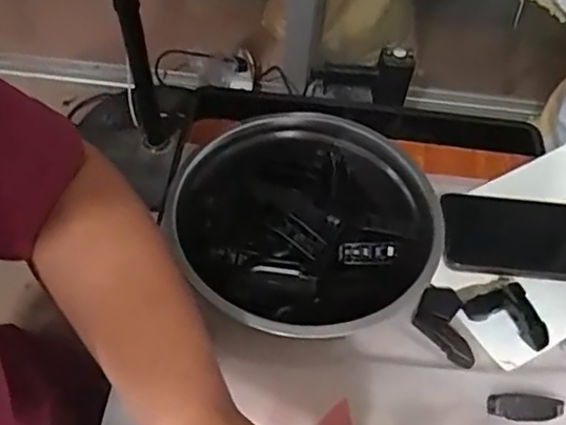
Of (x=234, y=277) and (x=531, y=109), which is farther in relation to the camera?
(x=531, y=109)

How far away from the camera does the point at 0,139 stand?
0.300 meters

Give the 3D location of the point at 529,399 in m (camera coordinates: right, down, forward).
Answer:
(0.173, 0.131, 0.423)

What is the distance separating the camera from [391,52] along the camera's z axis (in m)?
1.234

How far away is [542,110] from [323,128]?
0.903 meters

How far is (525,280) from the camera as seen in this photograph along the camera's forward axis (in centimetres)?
48.6

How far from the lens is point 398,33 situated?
4.475 ft

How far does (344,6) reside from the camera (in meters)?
1.306

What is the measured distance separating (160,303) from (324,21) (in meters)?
1.134

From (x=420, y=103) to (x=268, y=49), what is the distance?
45.3 centimetres

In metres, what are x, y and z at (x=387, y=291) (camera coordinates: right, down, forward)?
(0.074, 0.056, 0.426)

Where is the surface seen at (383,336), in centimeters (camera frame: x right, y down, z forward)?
(7.7, 9.5, 46.5)

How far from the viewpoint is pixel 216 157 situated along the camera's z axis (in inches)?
19.37

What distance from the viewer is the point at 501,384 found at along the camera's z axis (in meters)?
0.436

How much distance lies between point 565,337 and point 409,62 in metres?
0.862

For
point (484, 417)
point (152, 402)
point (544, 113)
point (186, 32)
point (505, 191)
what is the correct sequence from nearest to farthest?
point (152, 402), point (484, 417), point (505, 191), point (544, 113), point (186, 32)

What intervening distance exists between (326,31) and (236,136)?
91.2 cm

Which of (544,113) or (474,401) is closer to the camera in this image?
(474,401)

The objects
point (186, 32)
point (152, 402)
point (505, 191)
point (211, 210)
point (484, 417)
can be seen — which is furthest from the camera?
point (186, 32)

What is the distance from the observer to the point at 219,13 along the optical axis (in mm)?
1666

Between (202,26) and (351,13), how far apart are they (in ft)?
1.740

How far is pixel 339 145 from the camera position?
52.2 centimetres

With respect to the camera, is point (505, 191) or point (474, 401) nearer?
point (474, 401)
